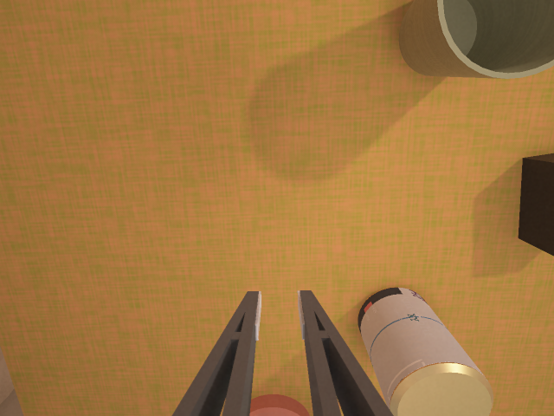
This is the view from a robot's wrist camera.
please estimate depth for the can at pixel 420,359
222 millimetres

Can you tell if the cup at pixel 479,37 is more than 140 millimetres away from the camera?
yes

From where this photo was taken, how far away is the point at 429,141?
276 millimetres

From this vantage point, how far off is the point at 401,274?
312 millimetres

